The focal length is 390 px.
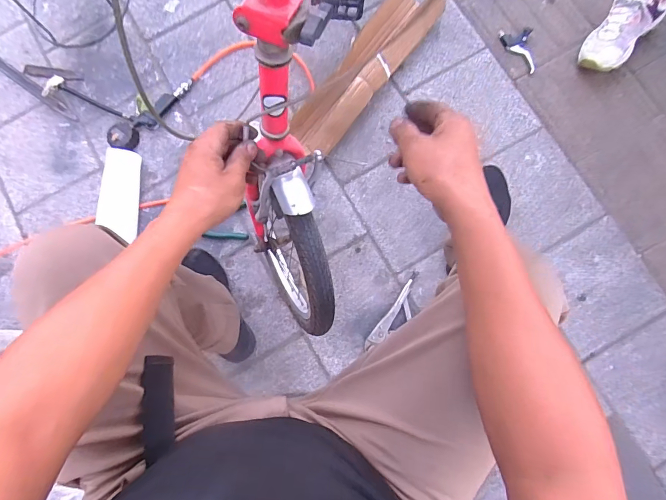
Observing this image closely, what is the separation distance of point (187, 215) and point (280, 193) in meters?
0.173

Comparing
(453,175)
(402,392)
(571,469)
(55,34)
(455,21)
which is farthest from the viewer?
(55,34)

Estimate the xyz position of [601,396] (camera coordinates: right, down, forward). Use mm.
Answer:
(581, 317, 832)

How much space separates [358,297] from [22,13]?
1192mm

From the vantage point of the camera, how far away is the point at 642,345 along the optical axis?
0.829 metres

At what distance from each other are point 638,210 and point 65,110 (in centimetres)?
140.3

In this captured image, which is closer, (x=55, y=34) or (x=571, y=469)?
(x=571, y=469)

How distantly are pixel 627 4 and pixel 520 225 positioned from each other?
512 millimetres

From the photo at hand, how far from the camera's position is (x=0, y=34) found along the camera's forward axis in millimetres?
1045

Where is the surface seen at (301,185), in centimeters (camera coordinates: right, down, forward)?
(-4.5, -9.3, 55.6)

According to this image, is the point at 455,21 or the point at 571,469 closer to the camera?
the point at 571,469

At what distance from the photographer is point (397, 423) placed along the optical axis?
43.1 centimetres

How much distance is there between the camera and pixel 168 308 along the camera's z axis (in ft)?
1.756

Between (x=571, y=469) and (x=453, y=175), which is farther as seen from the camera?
(x=453, y=175)

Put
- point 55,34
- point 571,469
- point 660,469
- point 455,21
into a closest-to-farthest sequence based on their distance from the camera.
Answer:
point 571,469
point 660,469
point 455,21
point 55,34

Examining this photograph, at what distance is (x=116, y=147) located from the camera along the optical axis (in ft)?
3.111

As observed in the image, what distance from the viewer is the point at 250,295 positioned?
913 mm

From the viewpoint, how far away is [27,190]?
3.161 feet

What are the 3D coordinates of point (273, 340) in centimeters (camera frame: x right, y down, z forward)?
(-13.7, 21.0, 89.1)

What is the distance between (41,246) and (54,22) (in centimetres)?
97.5

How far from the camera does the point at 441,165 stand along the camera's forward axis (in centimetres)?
36.0

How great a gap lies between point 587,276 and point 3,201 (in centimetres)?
141.4

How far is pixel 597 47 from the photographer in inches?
33.24
